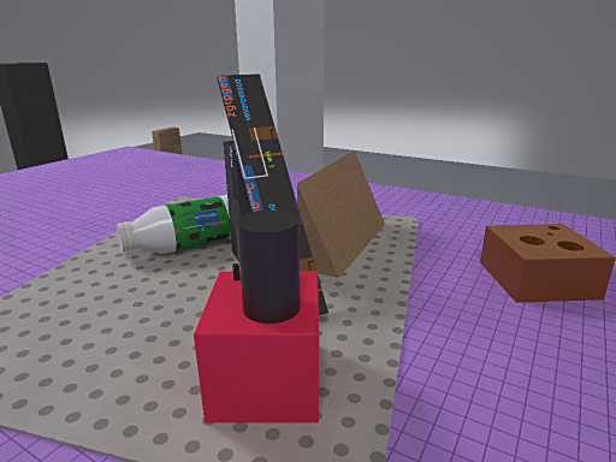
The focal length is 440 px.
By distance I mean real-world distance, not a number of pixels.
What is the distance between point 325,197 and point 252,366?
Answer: 9.1 in
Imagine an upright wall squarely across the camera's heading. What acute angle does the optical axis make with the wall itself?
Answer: 67 degrees
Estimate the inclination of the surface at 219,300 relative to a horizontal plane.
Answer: 0 degrees
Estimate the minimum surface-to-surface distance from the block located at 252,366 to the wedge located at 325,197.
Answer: 4.2 in
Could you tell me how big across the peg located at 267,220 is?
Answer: 1.3 in
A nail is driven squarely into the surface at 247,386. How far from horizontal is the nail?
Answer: 0 degrees
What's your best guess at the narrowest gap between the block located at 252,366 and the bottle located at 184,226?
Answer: 6.5 in
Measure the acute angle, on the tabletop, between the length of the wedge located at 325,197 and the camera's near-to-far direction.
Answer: 26 degrees
